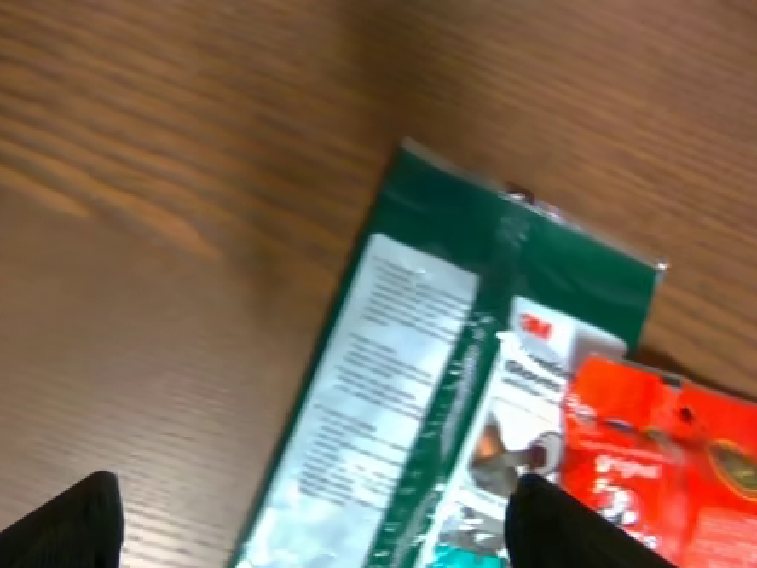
From fingertips to the green pack located at [425, 393], what's the distance? Answer in cm. Round it. Say it as you would aloud.

Fifteen centimetres

distance gripper fingertips→the red pouch located at [676, 469]? Answer in cm. Round it. Say it as you would aloud.

Twenty-one centimetres

